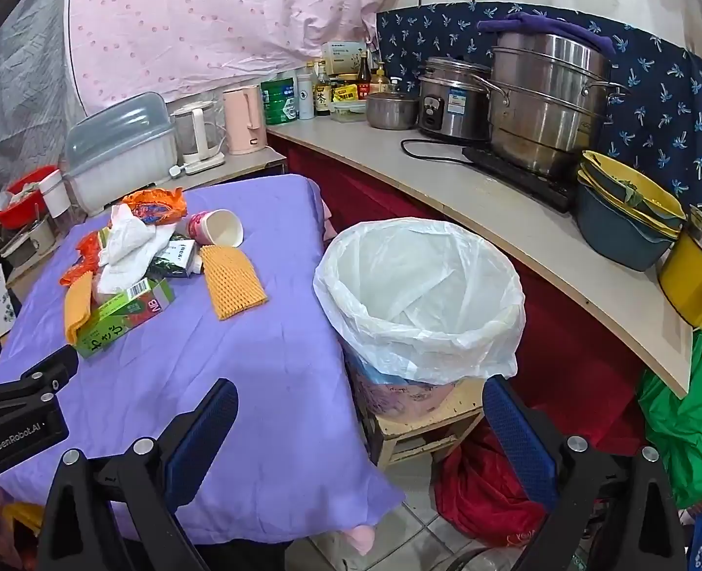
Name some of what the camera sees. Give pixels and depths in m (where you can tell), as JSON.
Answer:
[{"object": "curved counter", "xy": [506, 213], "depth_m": 0.471}, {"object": "white liner", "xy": [420, 300], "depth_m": 0.541}, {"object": "carton", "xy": [124, 317], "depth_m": 0.314}, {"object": "foam net", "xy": [232, 281]}, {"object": "wooden stool", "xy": [423, 423], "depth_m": 0.476}]

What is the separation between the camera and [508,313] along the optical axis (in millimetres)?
311

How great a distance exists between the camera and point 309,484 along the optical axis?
21.6 centimetres

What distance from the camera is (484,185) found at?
22.02 inches

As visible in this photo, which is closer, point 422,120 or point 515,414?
point 515,414

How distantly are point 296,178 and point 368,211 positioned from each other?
223mm

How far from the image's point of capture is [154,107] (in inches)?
27.33

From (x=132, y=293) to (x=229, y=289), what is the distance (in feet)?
0.450

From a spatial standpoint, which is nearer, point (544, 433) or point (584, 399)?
point (544, 433)

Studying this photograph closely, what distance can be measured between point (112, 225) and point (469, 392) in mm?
672

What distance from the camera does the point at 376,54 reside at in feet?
3.746

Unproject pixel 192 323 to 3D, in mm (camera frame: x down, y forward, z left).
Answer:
(46, 343, 199)

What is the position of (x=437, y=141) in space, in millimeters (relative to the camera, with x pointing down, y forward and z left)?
(-421, 788, -248)

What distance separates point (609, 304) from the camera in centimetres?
30.4

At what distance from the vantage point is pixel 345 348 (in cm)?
37.2

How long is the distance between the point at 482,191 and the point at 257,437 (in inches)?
21.81

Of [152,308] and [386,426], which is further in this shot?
[386,426]

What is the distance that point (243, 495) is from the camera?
7.93 inches
